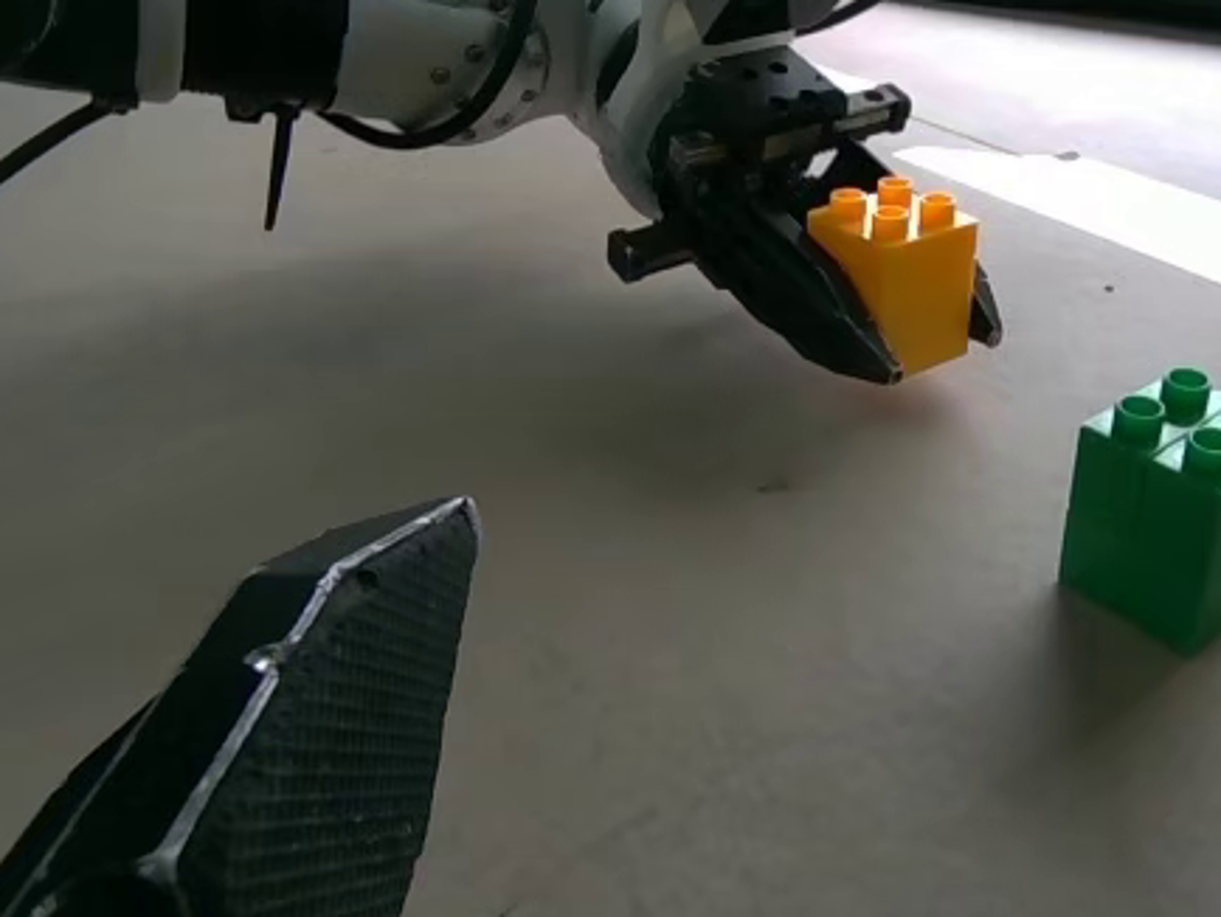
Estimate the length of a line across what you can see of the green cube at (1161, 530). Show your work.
Physical size: about 4.7 cm
Endpoints: (1129, 616), (1214, 393)
Size in pixels = sqrt((1214 - 1129)^2 + (616 - 393)^2) = 239 px
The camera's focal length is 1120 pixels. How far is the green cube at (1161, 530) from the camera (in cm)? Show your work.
Distance from the camera = focal length * physical size / size in pixels = 1120 * 4.7 / 239 = 22.0 cm
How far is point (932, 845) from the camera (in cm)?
17.5
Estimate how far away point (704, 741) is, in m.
0.20
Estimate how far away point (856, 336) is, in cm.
28.3
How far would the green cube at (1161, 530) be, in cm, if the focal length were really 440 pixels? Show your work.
Distance from the camera = focal length * physical size / size in pixels = 440 * 4.7 / 239 = 8.7 cm
